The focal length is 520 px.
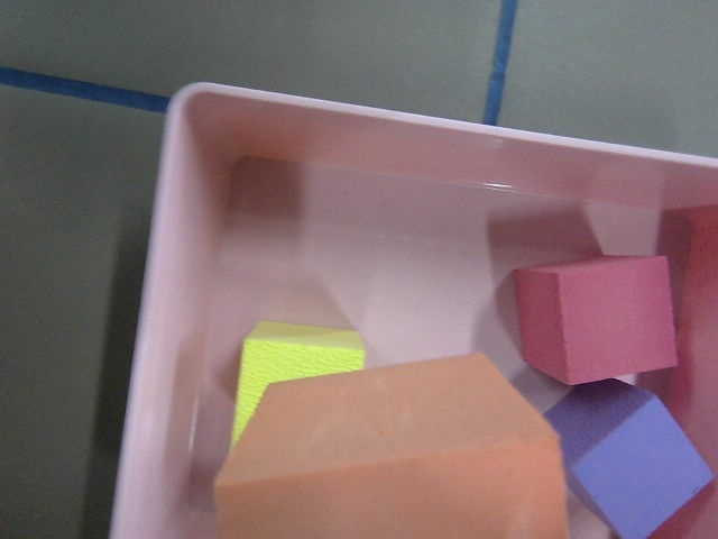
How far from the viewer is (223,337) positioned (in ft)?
1.053

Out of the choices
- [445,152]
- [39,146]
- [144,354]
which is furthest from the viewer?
[39,146]

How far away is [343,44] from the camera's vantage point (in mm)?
323

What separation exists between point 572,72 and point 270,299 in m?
0.242

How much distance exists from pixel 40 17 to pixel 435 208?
262mm

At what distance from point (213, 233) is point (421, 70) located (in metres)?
0.163

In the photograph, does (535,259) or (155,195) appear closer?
(155,195)

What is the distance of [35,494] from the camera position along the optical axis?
1.037 feet

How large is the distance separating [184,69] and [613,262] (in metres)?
0.275

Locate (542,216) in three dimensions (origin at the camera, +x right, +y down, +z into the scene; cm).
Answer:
(11.7, -3.6, 33.5)

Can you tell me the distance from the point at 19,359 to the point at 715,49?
0.485m

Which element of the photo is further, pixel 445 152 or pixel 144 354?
pixel 445 152

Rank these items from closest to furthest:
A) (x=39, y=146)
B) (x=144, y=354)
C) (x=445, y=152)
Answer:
(x=144, y=354) → (x=445, y=152) → (x=39, y=146)

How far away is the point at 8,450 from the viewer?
1.030 ft

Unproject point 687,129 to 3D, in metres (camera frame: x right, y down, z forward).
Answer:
(0.217, -0.095, 0.344)

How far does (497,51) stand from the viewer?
0.332m

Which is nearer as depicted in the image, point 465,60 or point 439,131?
point 439,131

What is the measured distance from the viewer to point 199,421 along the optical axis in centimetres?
32.1

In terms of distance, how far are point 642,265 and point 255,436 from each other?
244 mm

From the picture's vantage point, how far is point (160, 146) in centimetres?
31.5

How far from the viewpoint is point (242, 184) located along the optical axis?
31.9cm

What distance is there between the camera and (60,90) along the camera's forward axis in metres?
0.309

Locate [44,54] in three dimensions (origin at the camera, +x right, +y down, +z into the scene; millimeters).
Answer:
(-187, -129, 307)
